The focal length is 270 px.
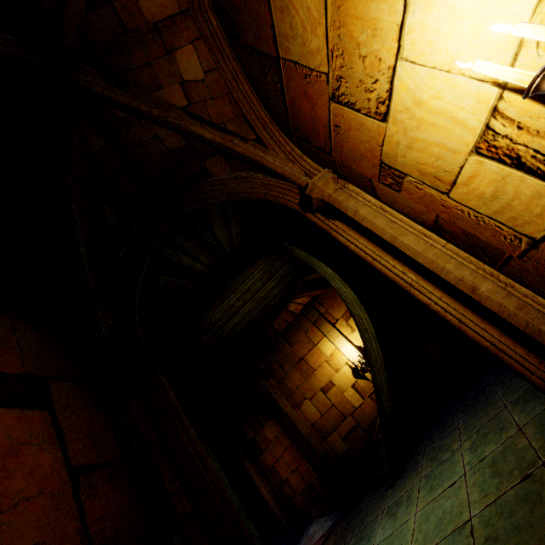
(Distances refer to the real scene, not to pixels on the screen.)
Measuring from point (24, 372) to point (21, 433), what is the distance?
0.52 metres

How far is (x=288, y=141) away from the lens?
11.3 feet

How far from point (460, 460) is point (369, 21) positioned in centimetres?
643

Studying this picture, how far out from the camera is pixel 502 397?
5457 millimetres

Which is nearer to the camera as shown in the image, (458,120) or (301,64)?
(458,120)

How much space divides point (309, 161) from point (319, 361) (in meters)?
8.97

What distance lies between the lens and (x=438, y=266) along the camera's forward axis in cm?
242

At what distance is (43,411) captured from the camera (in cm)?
194

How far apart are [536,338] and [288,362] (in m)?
9.58

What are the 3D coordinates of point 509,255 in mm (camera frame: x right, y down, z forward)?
(1824, -128, 2096)

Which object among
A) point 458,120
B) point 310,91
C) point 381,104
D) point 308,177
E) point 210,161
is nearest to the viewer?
point 458,120

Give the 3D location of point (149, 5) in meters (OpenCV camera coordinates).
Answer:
(-1.23, -2.68, 2.73)

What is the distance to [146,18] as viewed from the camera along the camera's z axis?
281 cm

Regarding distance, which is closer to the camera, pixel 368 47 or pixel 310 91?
pixel 368 47

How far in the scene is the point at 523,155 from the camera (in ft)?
5.19

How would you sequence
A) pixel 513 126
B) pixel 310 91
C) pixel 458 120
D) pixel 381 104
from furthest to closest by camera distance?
pixel 310 91 → pixel 381 104 → pixel 458 120 → pixel 513 126

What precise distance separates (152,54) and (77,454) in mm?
3878

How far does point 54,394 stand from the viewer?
213cm

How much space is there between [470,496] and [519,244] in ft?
12.7

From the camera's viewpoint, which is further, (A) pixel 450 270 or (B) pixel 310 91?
(B) pixel 310 91

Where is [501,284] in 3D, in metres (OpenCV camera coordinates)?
(1.93, 0.10, 2.30)

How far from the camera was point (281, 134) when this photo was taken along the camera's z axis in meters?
3.45

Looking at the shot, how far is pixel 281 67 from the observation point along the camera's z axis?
2.65 meters
